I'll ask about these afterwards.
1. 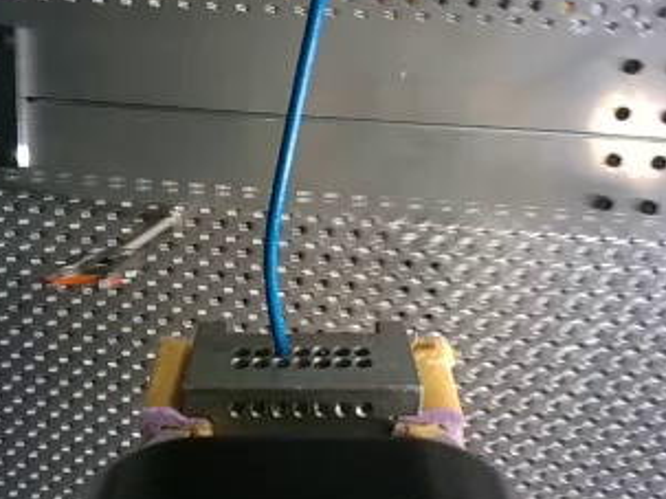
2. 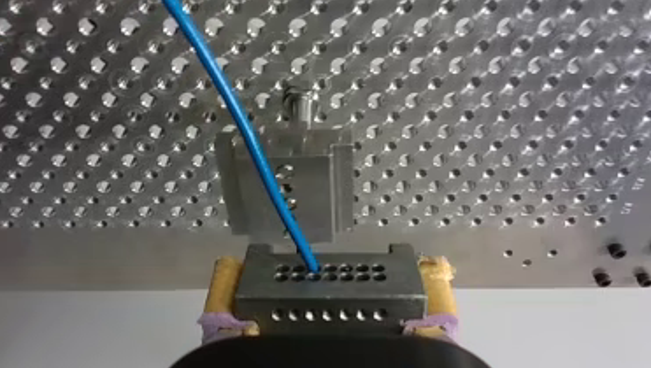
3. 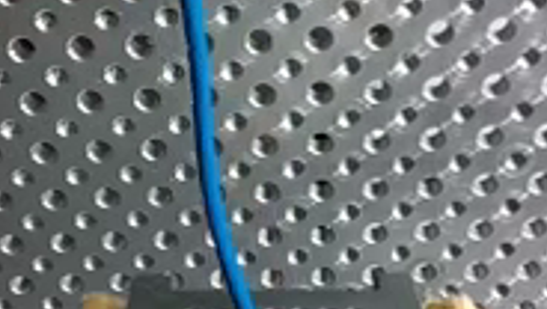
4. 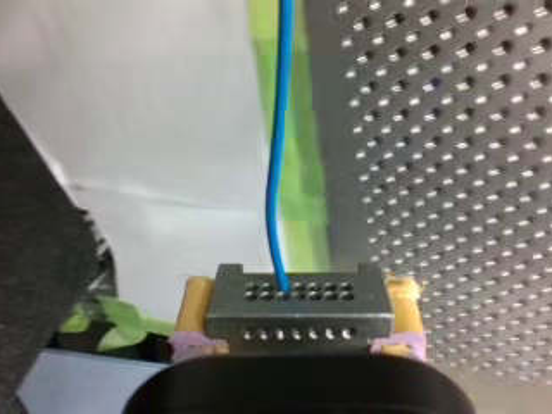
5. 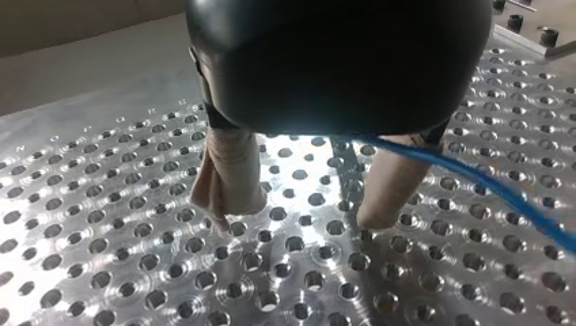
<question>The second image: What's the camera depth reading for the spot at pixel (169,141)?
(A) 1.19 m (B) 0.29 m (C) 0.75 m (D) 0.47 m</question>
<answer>(B)</answer>
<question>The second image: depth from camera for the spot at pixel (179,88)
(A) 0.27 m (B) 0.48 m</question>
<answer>(A)</answer>
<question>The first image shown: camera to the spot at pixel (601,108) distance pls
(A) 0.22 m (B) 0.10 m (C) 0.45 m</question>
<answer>(C)</answer>
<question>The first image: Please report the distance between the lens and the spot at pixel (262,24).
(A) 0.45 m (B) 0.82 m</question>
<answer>(A)</answer>
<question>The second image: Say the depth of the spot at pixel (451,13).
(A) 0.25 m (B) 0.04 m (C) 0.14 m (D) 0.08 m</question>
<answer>(A)</answer>
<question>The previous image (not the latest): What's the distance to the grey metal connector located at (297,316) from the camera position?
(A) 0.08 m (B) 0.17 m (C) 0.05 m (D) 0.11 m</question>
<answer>(D)</answer>
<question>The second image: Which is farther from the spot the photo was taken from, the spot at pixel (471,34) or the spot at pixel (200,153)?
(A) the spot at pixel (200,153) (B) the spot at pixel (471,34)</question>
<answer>(A)</answer>
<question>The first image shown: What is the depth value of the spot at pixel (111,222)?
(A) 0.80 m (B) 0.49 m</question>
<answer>(B)</answer>
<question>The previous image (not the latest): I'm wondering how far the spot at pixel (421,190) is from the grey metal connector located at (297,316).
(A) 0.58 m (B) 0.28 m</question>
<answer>(B)</answer>
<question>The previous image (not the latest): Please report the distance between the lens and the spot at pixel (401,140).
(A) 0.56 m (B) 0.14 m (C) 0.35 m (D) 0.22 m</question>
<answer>(C)</answer>
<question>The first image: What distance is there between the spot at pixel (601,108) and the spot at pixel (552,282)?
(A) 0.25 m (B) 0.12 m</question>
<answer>(B)</answer>
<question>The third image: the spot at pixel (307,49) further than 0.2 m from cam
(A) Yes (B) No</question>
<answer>(A)</answer>
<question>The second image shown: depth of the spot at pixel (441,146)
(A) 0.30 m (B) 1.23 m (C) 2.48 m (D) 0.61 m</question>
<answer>(A)</answer>
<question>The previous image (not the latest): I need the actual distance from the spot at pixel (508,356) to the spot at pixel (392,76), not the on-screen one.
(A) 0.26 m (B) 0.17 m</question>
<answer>(A)</answer>
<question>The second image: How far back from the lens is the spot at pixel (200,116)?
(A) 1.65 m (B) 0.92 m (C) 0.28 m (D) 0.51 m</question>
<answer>(C)</answer>
